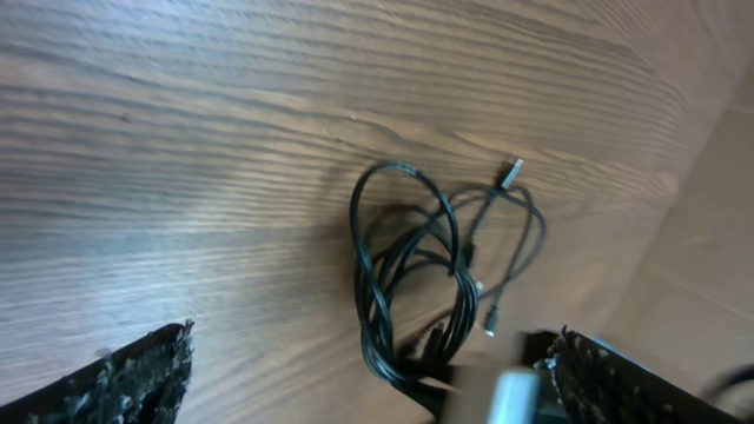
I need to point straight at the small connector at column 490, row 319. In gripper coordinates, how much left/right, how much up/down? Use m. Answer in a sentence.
Move the gripper 0.138 m to the right and 0.252 m down.
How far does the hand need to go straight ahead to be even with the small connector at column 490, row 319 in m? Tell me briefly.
0.293 m along the approach axis.
